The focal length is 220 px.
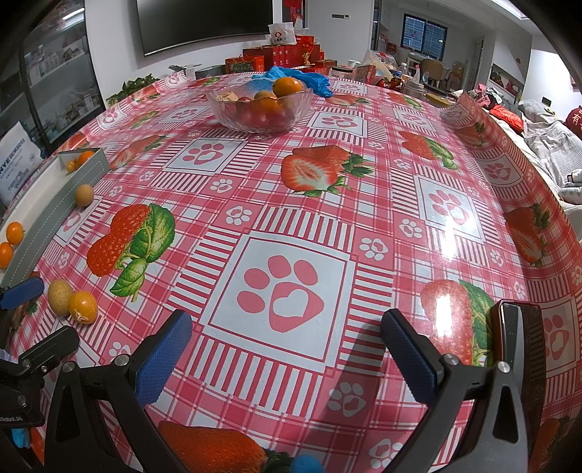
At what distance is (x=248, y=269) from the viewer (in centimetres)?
13.3

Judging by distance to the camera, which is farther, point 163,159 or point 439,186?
point 163,159

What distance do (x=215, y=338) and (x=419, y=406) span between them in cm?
11.8

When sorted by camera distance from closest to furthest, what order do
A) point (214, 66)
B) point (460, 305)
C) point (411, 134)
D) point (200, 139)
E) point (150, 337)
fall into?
point (150, 337) → point (460, 305) → point (200, 139) → point (411, 134) → point (214, 66)

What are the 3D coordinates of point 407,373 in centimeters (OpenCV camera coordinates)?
(5.1, 5.2, 7.3)

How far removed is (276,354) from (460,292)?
0.130 metres

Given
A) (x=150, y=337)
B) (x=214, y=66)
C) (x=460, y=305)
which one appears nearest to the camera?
(x=150, y=337)

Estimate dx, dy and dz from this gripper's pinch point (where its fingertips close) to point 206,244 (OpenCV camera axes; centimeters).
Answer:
(-5.4, -3.9, 1.5)

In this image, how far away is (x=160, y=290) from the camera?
124mm

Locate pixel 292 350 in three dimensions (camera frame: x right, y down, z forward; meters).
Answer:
(0.004, 0.051, 0.104)

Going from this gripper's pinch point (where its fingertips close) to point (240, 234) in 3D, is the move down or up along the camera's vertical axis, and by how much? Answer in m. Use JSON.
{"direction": "up", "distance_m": 0.046}

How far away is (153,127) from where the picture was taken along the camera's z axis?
28.2cm

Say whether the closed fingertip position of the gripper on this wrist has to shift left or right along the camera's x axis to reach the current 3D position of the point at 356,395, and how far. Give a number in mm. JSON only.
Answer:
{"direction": "right", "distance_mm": 34}

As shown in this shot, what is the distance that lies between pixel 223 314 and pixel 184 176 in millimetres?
144

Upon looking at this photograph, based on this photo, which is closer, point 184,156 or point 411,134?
point 184,156

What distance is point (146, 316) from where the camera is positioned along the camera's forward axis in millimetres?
113

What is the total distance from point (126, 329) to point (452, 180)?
33.0 centimetres

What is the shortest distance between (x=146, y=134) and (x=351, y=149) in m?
0.308

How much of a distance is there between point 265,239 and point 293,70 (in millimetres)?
455

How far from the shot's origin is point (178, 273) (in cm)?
13.1

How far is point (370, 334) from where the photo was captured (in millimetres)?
108

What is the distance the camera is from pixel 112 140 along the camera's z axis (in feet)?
0.928

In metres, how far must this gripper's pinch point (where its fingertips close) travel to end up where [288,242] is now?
0.043

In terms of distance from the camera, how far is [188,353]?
0.102 m

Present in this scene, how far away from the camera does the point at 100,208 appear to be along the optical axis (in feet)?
0.568

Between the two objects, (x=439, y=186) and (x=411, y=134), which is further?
(x=411, y=134)

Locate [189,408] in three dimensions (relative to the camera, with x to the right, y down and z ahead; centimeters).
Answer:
(-4.8, 8.1, 8.4)
